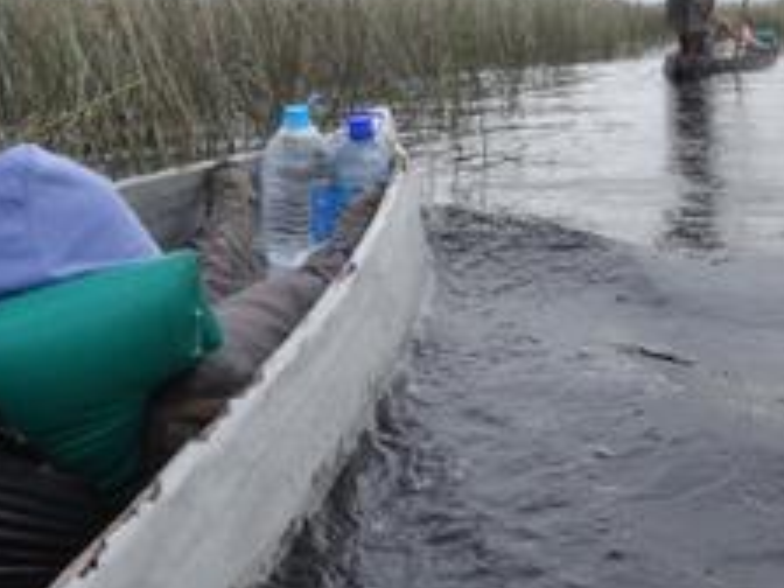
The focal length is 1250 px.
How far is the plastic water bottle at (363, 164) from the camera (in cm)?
477.7
